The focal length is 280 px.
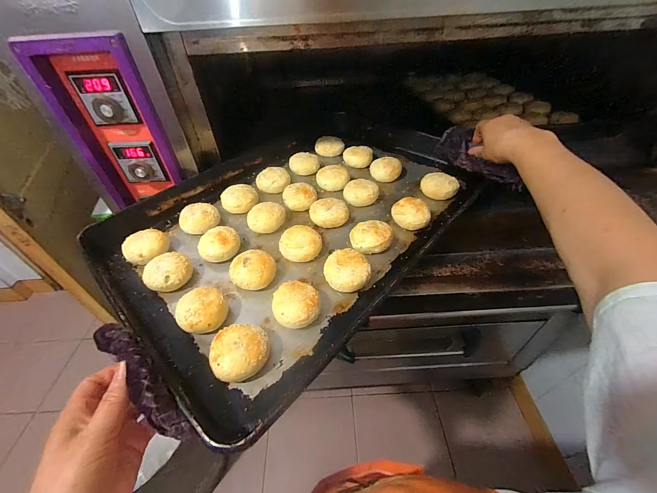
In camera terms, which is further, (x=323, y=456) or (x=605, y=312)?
(x=323, y=456)

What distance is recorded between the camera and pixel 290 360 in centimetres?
31.0

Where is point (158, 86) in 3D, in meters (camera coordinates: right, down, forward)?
(-0.250, -0.235, 0.415)

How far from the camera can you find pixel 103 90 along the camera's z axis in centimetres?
42.1

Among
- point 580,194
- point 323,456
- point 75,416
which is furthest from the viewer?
point 323,456

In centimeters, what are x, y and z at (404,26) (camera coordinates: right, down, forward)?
(11.5, -33.1, 42.6)

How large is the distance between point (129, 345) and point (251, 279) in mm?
151

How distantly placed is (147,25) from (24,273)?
250.1 cm

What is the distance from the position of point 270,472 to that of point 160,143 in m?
1.394

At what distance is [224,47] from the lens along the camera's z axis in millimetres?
419

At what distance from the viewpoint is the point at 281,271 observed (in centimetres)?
40.4

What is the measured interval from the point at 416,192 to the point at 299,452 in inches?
52.43

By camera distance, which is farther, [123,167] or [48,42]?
[123,167]

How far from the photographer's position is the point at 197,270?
1.352 feet

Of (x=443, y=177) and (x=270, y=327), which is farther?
(x=443, y=177)

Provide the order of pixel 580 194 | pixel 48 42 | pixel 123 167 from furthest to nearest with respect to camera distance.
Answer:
pixel 123 167 > pixel 48 42 > pixel 580 194

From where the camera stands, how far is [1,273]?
187.8cm

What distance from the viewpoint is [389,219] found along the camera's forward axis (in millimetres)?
472

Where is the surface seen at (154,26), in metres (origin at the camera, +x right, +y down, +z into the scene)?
(-0.248, -0.314, 0.402)

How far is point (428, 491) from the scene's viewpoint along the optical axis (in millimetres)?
242

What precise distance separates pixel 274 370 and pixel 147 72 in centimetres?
44.3

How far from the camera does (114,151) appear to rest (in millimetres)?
487

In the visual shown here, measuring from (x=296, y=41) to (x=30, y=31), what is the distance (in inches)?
13.43
